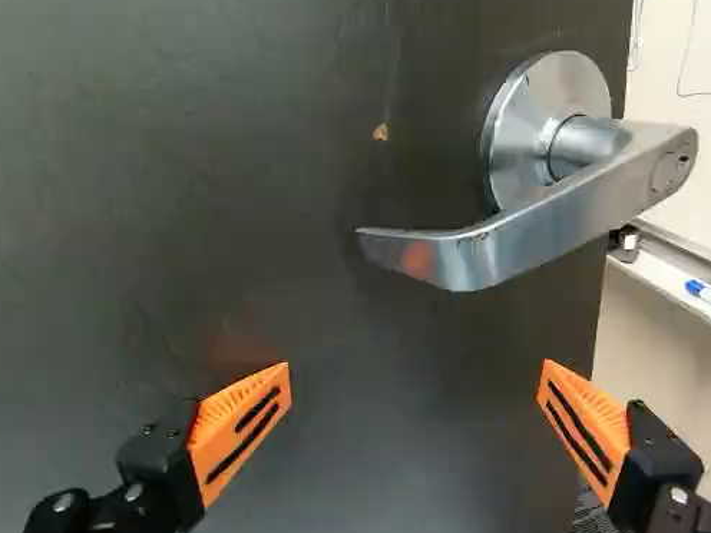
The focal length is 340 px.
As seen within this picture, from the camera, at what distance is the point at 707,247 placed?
0.472 m

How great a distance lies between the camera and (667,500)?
8.4cm

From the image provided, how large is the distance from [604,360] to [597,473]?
0.971m

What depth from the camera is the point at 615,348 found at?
0.804m

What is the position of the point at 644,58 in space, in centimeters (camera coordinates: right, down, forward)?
(46.7, -34.1, 51.3)

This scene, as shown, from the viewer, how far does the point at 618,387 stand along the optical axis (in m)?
0.811

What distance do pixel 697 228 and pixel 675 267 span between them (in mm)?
68

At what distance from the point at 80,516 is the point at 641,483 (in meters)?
0.171

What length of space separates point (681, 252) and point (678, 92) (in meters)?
0.255

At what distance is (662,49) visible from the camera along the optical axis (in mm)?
479

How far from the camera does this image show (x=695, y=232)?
48.8 centimetres

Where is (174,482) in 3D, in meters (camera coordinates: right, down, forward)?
(-0.057, 0.068, 0.111)

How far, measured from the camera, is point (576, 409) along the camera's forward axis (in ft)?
0.426

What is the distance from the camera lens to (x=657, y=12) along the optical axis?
1.555 feet

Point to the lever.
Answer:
[549, 228]
